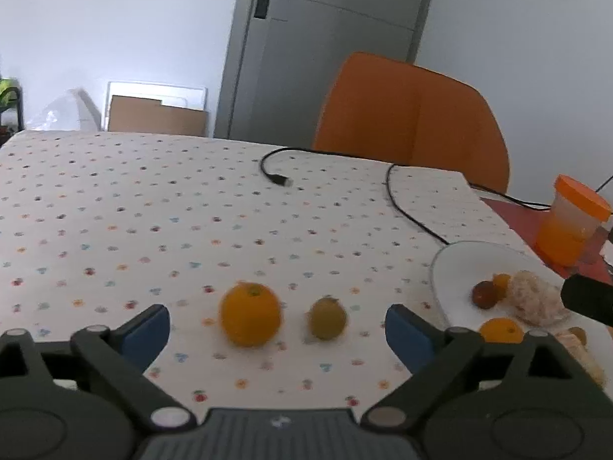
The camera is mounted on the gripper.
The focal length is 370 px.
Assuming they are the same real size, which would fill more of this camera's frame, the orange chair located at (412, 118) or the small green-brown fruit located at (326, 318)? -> the small green-brown fruit
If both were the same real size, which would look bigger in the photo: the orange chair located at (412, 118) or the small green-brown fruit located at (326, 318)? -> the small green-brown fruit
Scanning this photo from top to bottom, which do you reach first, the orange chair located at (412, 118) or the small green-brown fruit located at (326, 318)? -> the orange chair
